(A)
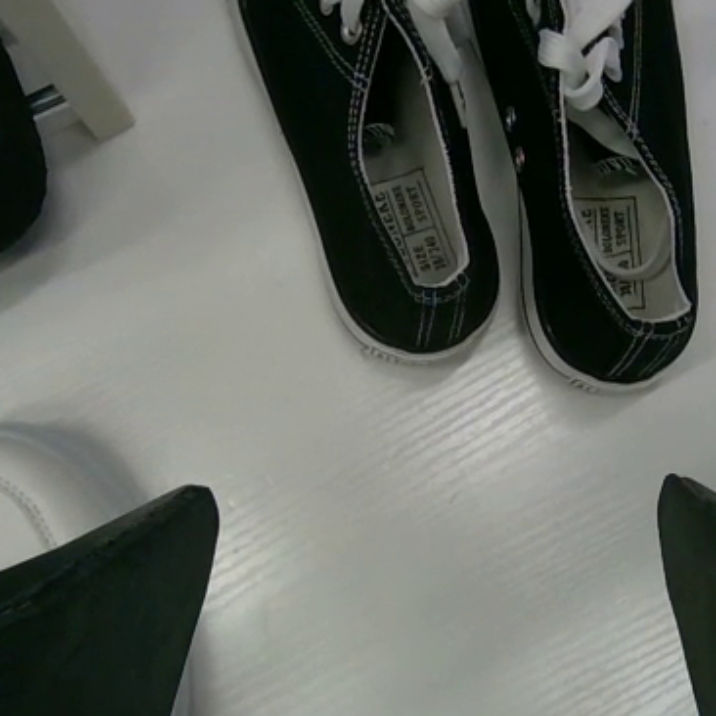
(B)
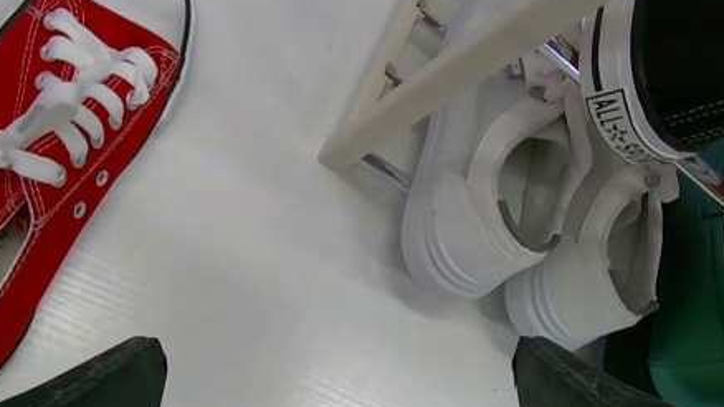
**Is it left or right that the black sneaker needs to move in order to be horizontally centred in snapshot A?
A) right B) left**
B

